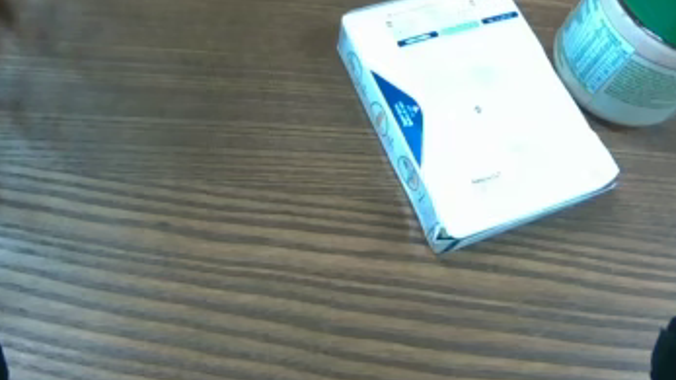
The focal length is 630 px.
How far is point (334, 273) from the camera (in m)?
0.248
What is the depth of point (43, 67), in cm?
27.6
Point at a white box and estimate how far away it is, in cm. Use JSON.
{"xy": [497, 154], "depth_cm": 25.3}
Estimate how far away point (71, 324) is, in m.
0.229
